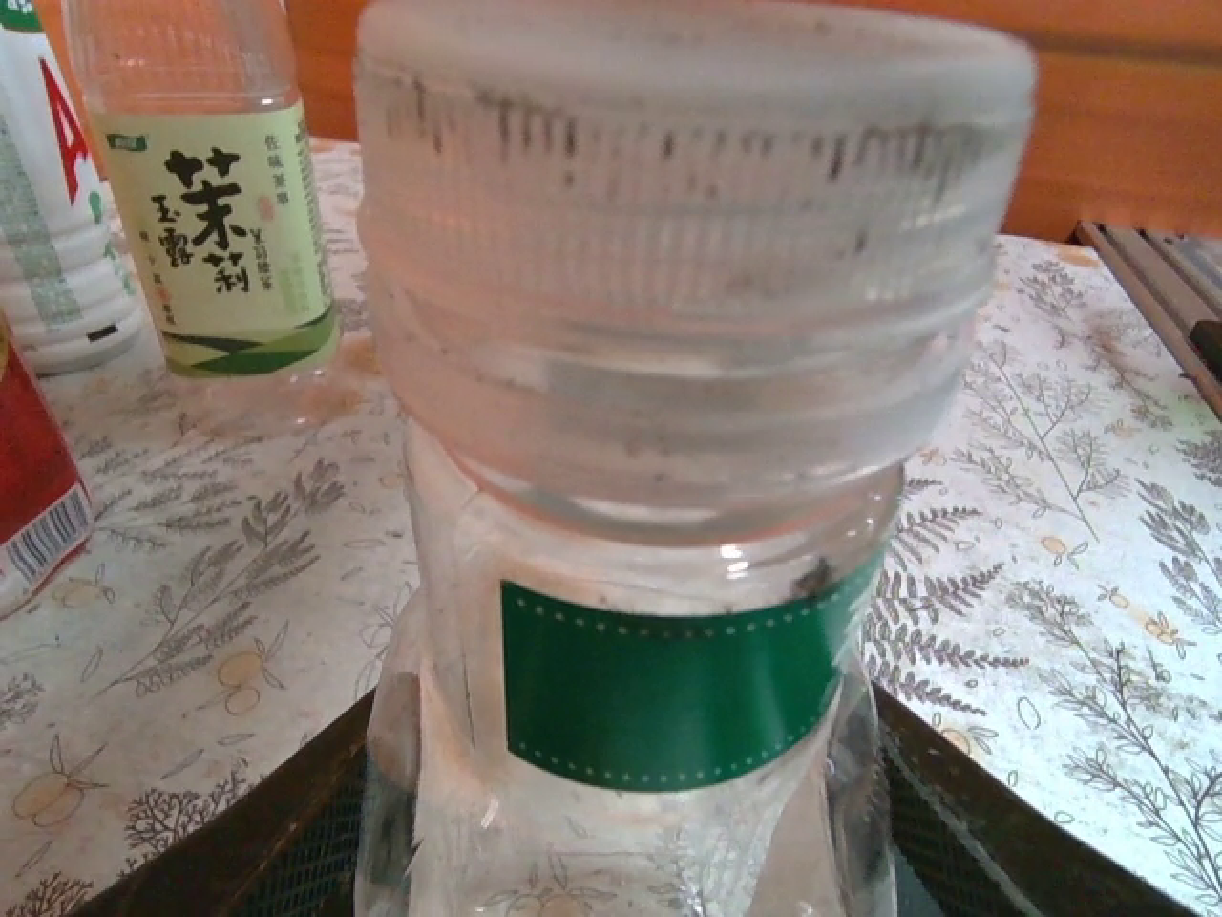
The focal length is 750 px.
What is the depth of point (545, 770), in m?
0.062
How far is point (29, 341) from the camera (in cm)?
30.1
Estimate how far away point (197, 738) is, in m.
0.181
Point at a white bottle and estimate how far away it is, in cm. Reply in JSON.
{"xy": [69, 304], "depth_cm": 30.3}
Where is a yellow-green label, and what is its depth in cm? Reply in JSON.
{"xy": [214, 190], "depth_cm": 22.9}
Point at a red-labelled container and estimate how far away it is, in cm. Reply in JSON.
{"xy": [44, 497], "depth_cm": 21.1}
